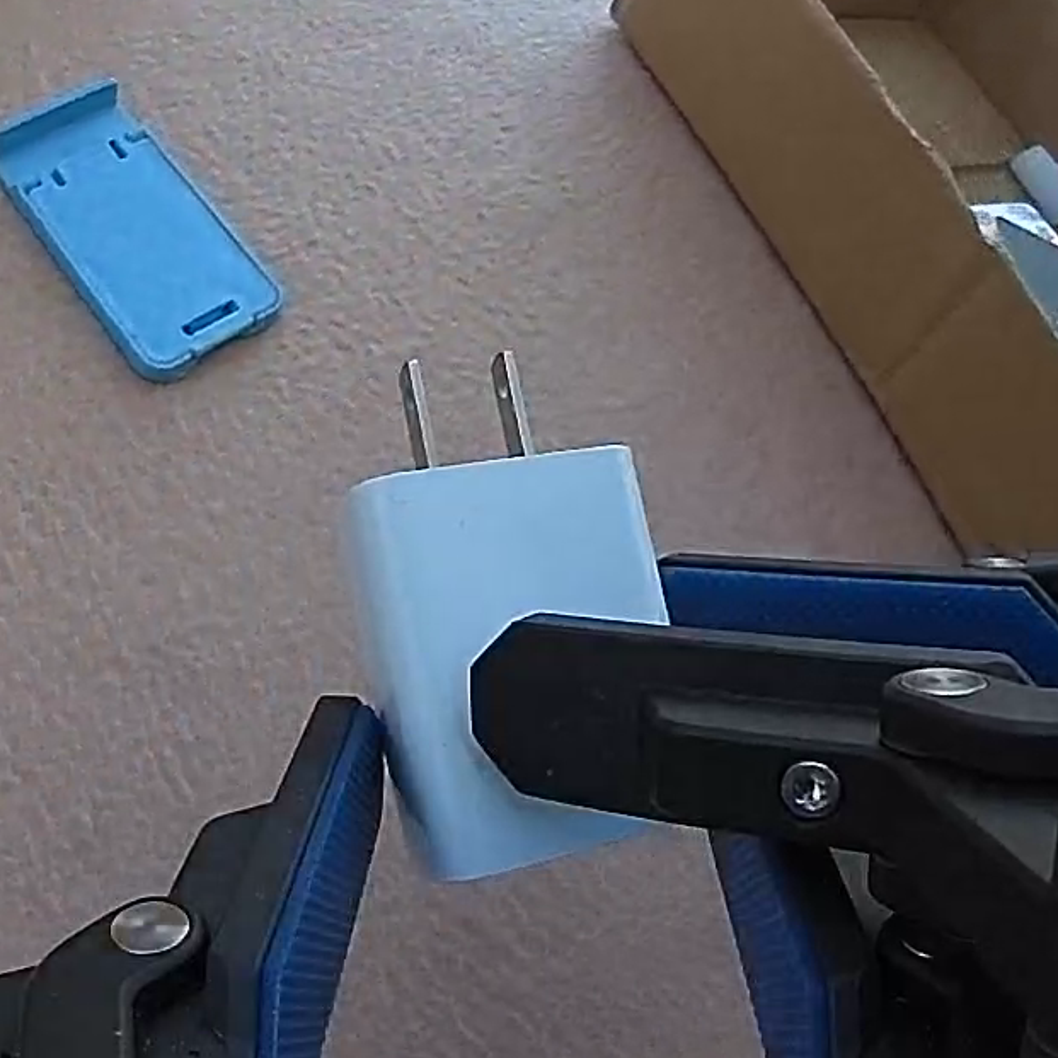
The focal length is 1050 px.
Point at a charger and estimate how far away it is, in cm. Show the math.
Position in the image: (457, 554)
Edge pixels: (359, 633), (660, 583)
Span in pixels = √((660 - 359)² + (633 - 583)²) = 305 px
True span ≈ 3.5 cm
Distance from the camera = focal length × true span / span in pixels = 1050 × 3.5 / 305 = 12.0 cm
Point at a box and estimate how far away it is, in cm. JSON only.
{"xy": [845, 147], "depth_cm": 24.9}
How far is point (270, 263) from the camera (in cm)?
22.8
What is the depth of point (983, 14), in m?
0.36
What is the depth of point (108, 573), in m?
0.18
